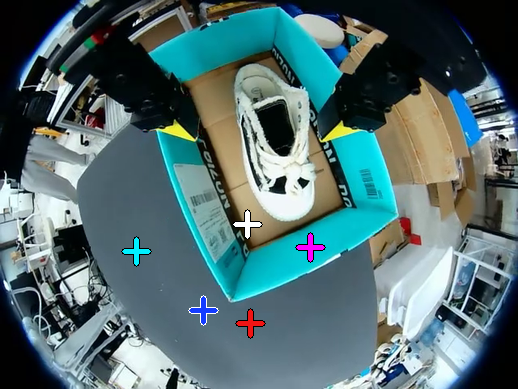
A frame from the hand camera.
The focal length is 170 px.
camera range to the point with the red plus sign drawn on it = 315 millimeters
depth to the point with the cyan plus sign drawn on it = 309 millimeters
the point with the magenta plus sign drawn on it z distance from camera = 204 millimeters
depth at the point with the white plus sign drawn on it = 296 millimeters
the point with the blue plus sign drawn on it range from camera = 314 millimeters
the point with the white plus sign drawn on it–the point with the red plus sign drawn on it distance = 241 millimeters
